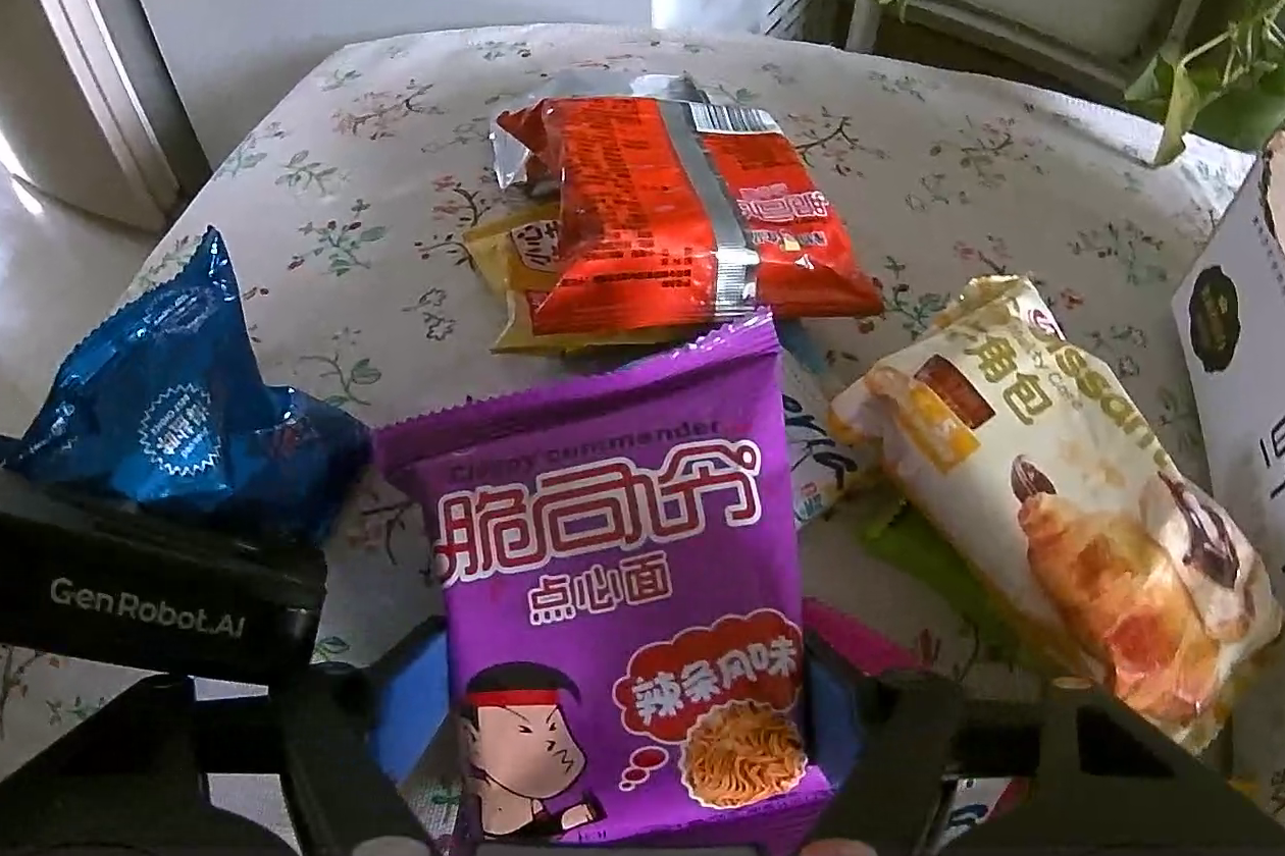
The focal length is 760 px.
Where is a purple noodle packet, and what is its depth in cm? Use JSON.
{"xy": [613, 529], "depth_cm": 12.5}
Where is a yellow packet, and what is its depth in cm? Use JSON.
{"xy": [1021, 446], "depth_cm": 13.9}
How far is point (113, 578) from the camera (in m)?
0.091
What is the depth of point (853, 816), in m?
0.061
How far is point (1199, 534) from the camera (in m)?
0.122
